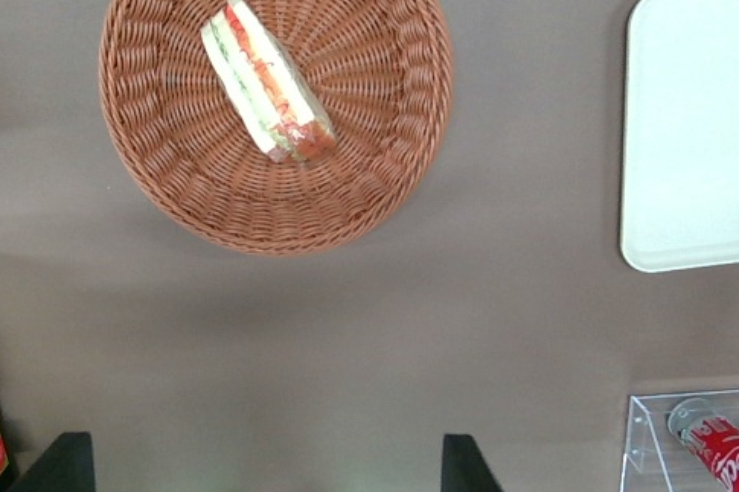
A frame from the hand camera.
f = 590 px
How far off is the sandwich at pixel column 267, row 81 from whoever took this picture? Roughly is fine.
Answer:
About 44 centimetres.
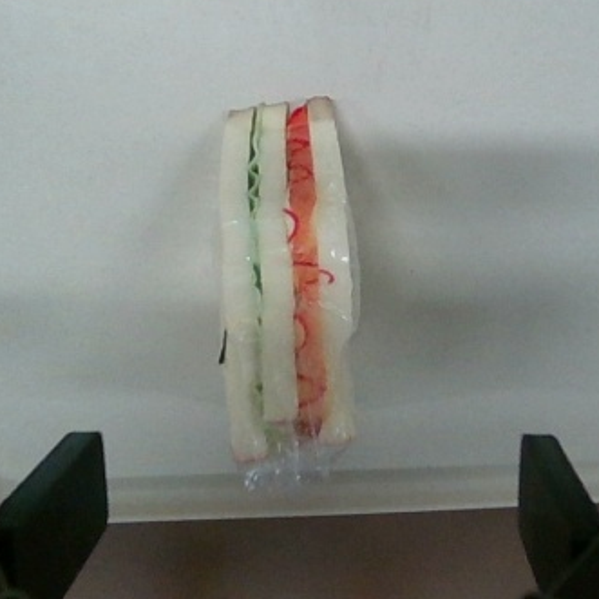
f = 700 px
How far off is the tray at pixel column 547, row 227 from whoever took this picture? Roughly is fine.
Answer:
About 33 centimetres.
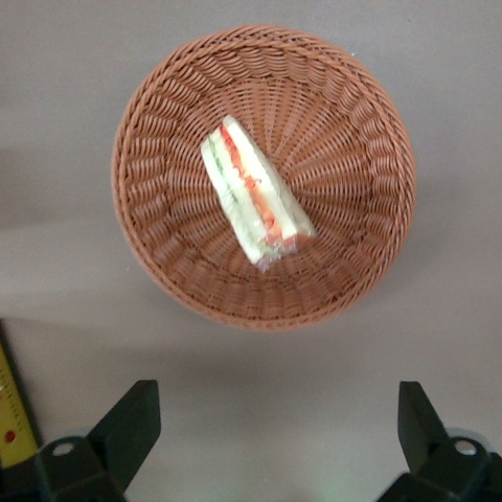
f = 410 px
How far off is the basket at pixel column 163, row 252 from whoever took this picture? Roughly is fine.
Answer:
About 43 centimetres.
